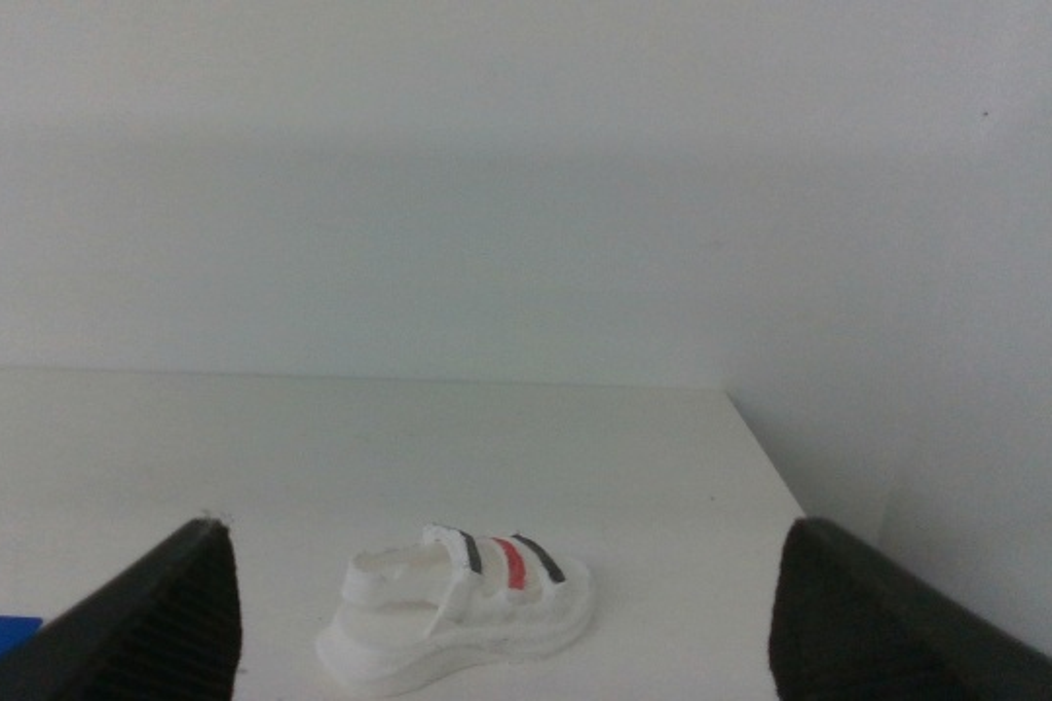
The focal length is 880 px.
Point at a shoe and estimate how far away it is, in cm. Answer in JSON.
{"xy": [460, 598], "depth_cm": 39.2}
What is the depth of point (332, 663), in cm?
38.4
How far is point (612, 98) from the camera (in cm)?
58.3
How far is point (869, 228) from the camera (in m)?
0.626
